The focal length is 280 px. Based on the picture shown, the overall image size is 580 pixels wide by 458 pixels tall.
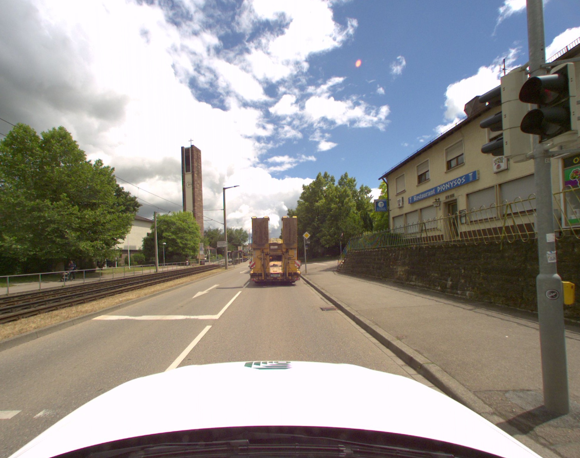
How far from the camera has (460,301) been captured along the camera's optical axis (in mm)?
7605

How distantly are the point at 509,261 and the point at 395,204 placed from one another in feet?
58.8

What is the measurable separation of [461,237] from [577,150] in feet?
50.8

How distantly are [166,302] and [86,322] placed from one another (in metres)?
2.98

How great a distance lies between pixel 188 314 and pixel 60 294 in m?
10.5

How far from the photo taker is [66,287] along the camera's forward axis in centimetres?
1648

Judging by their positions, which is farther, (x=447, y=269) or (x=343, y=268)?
(x=343, y=268)

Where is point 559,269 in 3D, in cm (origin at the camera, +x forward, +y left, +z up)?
(588, -509, -80)

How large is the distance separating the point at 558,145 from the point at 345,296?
279 inches

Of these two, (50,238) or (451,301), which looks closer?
(451,301)

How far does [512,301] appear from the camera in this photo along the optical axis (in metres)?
6.69

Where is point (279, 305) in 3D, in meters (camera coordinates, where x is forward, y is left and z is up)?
(8.47, 0.36, -2.32)

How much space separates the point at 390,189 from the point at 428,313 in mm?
20253

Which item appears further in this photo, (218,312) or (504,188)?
(504,188)

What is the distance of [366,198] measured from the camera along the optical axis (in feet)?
161

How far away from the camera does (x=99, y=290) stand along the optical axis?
13.9m

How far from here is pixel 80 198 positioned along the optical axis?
83.1 feet

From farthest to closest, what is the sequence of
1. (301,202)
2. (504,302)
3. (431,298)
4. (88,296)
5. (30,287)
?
1. (301,202)
2. (30,287)
3. (88,296)
4. (431,298)
5. (504,302)

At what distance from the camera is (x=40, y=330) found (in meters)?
5.07

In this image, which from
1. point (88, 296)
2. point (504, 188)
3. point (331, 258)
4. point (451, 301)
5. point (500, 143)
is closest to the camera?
point (500, 143)

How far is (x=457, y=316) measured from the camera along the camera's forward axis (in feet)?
19.8

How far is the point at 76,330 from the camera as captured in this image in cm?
560

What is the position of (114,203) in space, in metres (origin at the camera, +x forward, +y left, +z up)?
(27.92, 18.11, 2.56)
